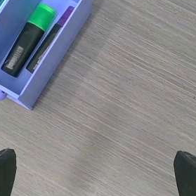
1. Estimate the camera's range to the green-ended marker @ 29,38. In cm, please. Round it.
Approximately 36cm.
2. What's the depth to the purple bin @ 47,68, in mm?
Approximately 334mm.
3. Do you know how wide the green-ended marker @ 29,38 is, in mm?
Approximately 24mm.
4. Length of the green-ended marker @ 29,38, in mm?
Approximately 105mm.
